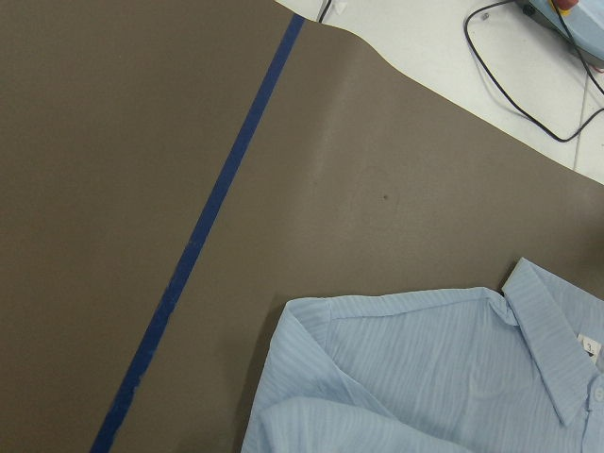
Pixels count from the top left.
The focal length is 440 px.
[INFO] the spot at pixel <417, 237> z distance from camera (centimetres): 35
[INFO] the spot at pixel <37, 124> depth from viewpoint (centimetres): 28
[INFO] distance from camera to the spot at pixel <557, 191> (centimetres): 41
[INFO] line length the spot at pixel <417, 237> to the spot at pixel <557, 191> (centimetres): 17
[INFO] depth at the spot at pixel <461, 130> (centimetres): 39
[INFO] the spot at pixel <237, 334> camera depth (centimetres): 29
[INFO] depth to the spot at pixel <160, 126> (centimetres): 30
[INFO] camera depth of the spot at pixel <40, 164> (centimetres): 27
